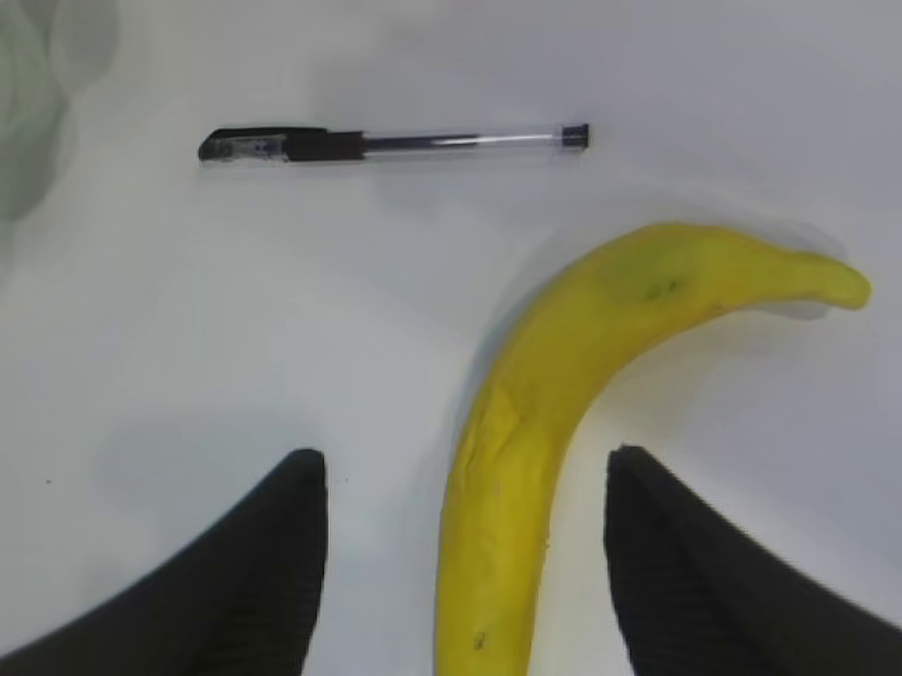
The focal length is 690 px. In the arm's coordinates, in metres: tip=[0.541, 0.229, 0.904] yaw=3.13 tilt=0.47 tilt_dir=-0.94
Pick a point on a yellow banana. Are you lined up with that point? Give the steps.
Yellow banana: pixel (564, 382)
Spot straight below the gripper: (549, 423)
Error right in the picture: about 0.004 m
Error up in the picture: about 0.012 m
Picture right, in the arm's axes = (cos(yaw), sin(yaw)) = (cos(3.13), sin(3.13)) = (-1.000, 0.012)
Picture up, in the arm's axes = (-sin(yaw), cos(yaw)) = (-0.012, -1.000)
Move = error right * picture right + error up * picture up = 0.004 * (-1.000, 0.012) + 0.012 * (-0.012, -1.000) = (-0.004, -0.012) m
Goal = tip + move = (0.541, 0.229) + (-0.004, -0.012) = (0.537, 0.217) m
Length of the move = sqrt((-0.004)^2 + (-0.012)^2) = 0.013 m
Lined up (within 0.02 m)? 0.013 < 0.02, so yes
